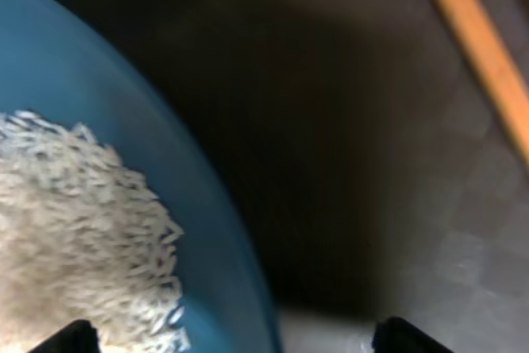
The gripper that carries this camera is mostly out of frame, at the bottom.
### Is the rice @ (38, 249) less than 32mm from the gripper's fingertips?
No

